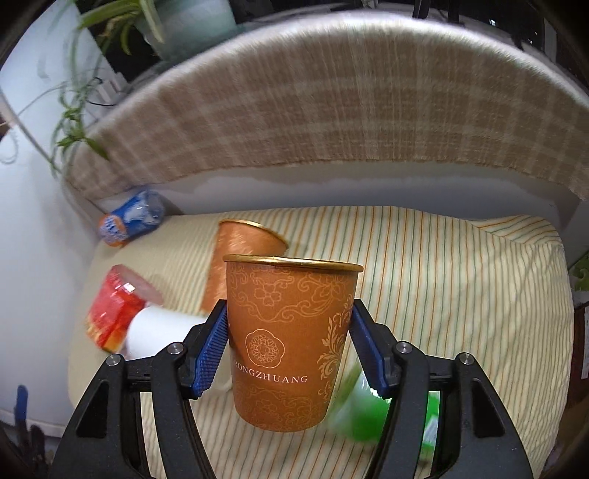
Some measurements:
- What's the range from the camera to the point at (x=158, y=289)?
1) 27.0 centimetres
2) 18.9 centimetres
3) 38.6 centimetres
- 1) 27.0 centimetres
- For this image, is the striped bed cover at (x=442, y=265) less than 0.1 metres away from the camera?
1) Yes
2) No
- 2) No
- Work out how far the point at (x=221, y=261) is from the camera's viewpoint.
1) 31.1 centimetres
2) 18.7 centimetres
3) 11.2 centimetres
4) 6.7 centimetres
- 2) 18.7 centimetres
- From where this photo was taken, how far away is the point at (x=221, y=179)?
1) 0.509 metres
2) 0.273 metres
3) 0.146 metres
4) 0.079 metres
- 2) 0.273 metres
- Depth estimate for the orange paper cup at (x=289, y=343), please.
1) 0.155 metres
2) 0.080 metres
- 2) 0.080 metres
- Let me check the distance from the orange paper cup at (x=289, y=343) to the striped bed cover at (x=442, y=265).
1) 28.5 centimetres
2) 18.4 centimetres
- 2) 18.4 centimetres
